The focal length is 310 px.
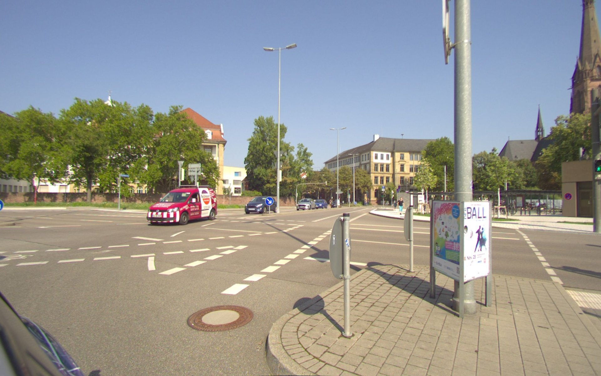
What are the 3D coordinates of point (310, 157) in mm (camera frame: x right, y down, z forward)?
(3764, -7353, 78953)

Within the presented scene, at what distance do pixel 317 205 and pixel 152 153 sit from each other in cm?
3634

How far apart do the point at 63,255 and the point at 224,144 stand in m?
71.1

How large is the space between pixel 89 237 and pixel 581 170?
33.6m

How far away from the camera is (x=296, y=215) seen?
78.3 feet

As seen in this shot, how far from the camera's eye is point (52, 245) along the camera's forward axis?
9.18m

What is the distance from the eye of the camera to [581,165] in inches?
990

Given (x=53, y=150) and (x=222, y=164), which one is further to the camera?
(x=222, y=164)

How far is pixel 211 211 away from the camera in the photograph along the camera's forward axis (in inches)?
673

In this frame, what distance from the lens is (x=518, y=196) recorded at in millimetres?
51363

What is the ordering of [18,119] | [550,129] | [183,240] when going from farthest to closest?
1. [550,129]
2. [18,119]
3. [183,240]

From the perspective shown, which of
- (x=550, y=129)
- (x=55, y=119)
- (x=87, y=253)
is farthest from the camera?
(x=550, y=129)

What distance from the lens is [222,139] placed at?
76.8 m

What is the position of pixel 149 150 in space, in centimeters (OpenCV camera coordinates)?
(-2859, -695, 6097)

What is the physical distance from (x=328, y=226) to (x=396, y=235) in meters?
3.98

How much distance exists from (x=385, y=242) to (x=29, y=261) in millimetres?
9206

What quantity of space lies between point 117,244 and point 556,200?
68466 millimetres

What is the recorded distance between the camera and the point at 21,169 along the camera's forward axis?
50.7 meters

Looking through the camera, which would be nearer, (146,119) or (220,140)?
(146,119)

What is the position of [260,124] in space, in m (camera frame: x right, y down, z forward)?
(-8.83, -15.21, 78.93)

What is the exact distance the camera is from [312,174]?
75.1 m

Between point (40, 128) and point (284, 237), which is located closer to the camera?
point (284, 237)

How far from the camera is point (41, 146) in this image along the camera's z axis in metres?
52.8
